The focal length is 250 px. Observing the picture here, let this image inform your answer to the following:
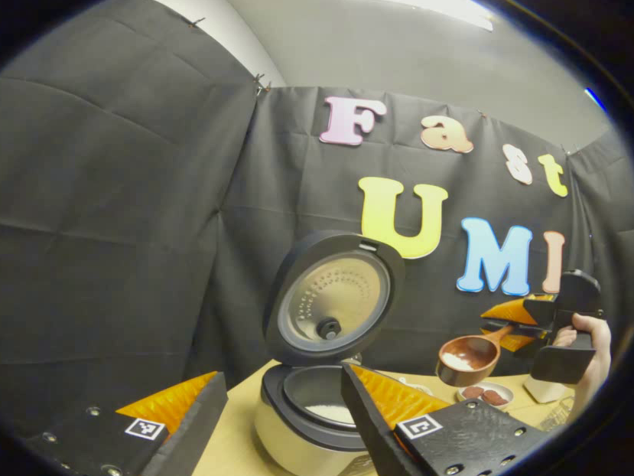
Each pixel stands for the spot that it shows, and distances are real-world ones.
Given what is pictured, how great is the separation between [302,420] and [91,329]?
590 millimetres

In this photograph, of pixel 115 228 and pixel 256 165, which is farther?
pixel 256 165

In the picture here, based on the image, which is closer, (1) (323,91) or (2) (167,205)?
(2) (167,205)

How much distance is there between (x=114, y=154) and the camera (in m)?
0.47

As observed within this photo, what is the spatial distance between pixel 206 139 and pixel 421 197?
0.89m

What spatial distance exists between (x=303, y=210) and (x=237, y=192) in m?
0.29

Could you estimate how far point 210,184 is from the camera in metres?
0.84

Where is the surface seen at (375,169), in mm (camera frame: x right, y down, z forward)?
(254, -332, 990)

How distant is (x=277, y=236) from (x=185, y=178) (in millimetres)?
418

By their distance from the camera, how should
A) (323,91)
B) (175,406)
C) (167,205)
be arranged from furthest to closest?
(323,91) → (167,205) → (175,406)

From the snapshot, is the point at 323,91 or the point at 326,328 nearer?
the point at 326,328

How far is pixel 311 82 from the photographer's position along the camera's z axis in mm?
2384

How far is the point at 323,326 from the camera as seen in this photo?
0.40 meters

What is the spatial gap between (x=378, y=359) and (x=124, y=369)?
864 mm

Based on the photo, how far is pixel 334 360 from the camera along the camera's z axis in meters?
0.43

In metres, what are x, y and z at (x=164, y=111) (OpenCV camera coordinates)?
(-0.500, -0.514, 0.610)

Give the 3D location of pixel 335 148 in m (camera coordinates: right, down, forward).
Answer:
(0.092, -0.454, 1.031)

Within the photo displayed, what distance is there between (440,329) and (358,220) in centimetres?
58.0

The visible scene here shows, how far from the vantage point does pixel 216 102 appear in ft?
2.81

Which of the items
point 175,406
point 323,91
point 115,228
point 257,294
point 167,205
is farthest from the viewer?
point 323,91

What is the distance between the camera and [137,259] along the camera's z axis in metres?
0.55

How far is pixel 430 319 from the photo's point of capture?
801 millimetres

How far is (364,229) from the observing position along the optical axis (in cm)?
91.5
